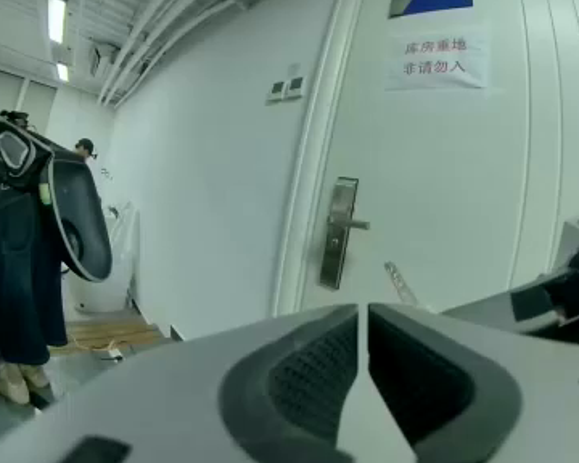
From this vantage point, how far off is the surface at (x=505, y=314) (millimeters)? 95 millimeters
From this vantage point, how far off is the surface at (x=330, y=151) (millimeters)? 723 millimeters
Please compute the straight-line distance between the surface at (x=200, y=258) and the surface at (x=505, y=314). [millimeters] 1328 millimeters
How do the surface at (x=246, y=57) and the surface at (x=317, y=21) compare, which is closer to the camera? The surface at (x=317, y=21)
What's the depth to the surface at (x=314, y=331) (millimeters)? 87 millimeters
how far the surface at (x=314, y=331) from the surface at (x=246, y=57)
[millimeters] 1430 millimeters
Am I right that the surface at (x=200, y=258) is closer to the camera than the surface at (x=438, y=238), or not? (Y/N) N
